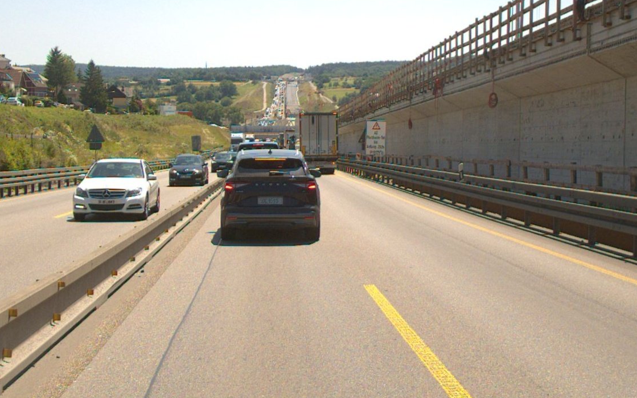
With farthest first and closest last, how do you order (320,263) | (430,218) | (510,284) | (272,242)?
(430,218)
(272,242)
(320,263)
(510,284)

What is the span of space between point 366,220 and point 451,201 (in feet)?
25.1

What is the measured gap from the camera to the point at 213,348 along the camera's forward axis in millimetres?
7283

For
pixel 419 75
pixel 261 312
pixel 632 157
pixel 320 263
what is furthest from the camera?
pixel 419 75

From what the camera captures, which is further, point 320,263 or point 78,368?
point 320,263

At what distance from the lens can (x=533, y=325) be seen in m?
8.46

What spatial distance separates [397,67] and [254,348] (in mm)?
51643

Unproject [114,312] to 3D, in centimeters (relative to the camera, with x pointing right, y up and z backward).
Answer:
(-201, -106, -901)

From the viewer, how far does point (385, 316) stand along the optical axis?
8849mm

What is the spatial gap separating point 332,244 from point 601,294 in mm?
6004

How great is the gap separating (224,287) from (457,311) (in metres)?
2.96

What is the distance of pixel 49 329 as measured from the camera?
24.2ft

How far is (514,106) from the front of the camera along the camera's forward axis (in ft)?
114

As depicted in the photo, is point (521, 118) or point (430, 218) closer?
point (430, 218)

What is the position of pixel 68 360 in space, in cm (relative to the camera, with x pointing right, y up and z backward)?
(-200, -124, -735)

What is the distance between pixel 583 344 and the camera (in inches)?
304

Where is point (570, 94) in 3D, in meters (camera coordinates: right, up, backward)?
(7.69, 3.05, -28.28)

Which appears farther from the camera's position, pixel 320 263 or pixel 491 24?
pixel 491 24

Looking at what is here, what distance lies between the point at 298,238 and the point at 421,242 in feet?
7.40

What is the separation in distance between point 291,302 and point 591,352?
336cm

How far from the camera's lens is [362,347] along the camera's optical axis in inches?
292

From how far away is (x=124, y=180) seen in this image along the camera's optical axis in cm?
2288

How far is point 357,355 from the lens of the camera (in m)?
7.14
